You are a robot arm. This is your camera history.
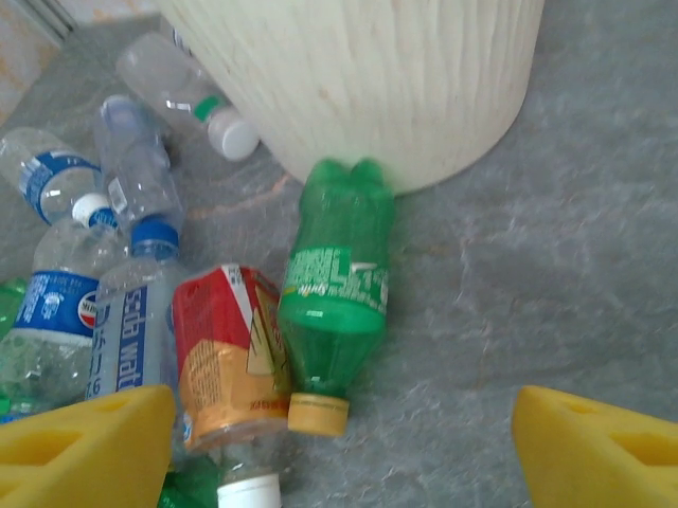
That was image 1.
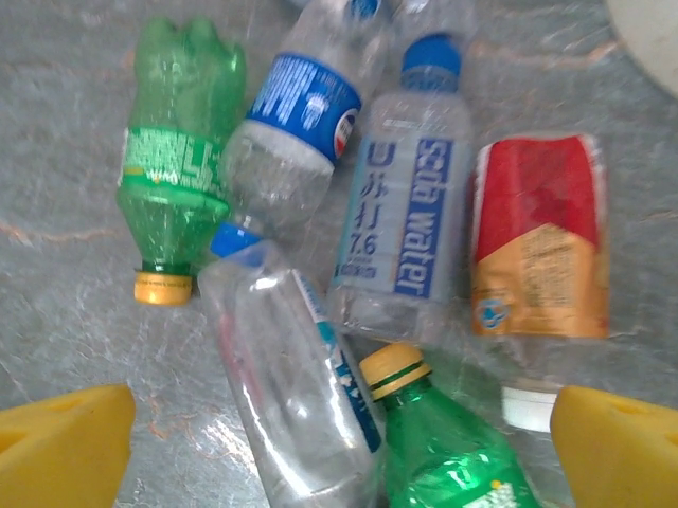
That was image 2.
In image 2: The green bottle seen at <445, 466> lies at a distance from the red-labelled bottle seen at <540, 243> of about 0.101 meters.
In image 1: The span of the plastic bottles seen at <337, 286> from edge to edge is 0.057 meters.
